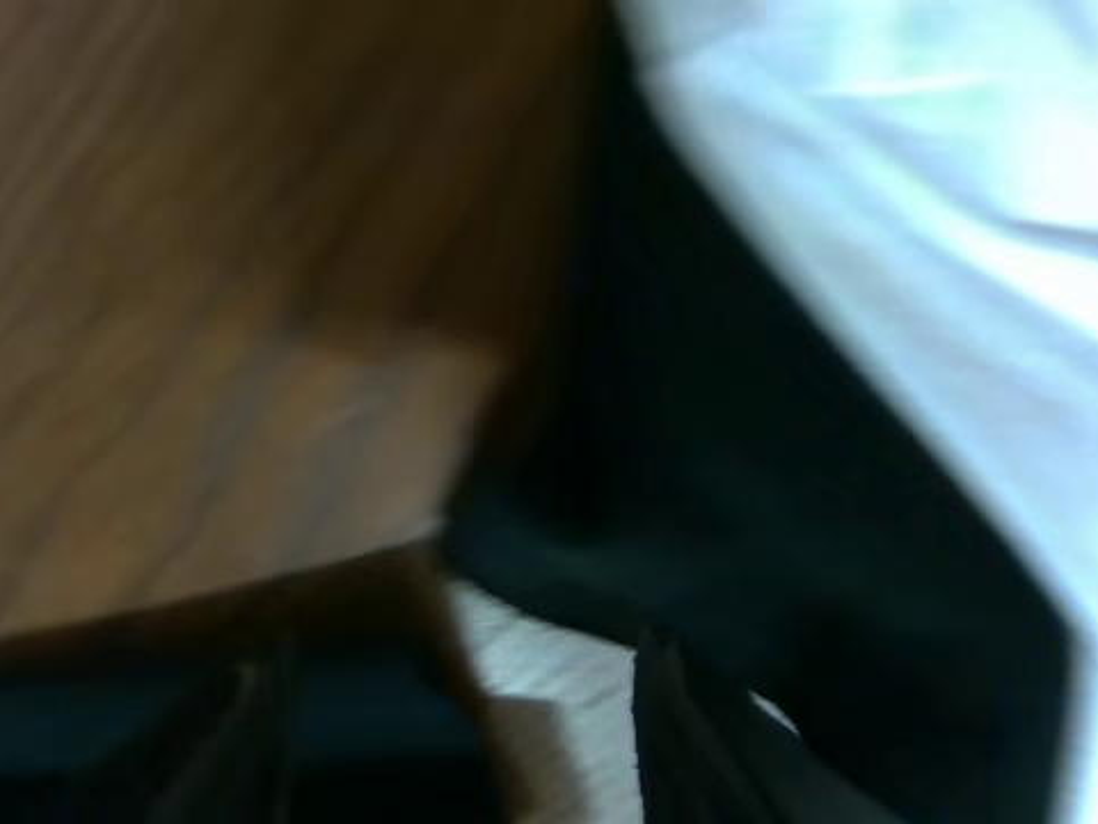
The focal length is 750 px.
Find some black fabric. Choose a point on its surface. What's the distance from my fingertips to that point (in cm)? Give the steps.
Where the fingertips would meet: at (465, 681), depth ≈ 9.5 cm
Black fabric: at (726, 506), depth ≈ 13.0 cm
Ahead = object depth − fingertip depth = 13.0 − 9.5 = 3.5 cm
Right of the fingertips ≈ 4.6 cm
Down from the fingertips ≈ -1.8 cm
Total distance = √(ahead² + right² + down²) = √(3.5² + 4.6² + (-1.8)²) = 6.1 cm
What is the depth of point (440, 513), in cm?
14.5
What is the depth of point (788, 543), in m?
0.129
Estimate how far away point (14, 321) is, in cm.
14.7
